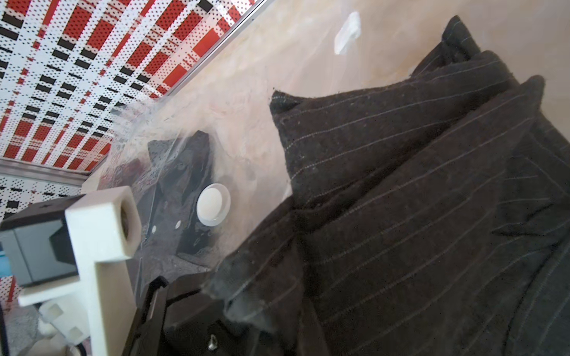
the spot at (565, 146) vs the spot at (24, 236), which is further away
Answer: spot at (565, 146)
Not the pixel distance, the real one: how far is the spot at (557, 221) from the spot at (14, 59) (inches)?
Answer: 29.7
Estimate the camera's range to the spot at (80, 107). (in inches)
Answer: 23.8
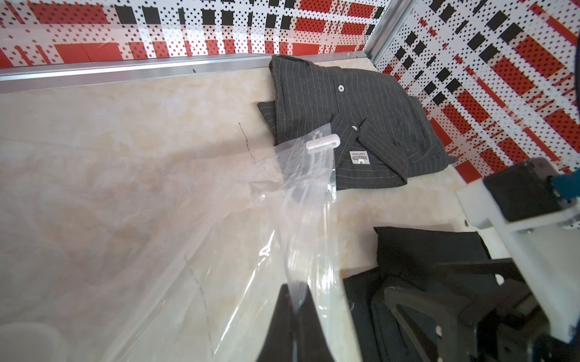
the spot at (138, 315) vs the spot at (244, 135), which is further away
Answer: spot at (244, 135)
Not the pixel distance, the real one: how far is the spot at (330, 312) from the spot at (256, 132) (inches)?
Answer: 9.1
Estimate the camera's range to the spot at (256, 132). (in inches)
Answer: 11.5
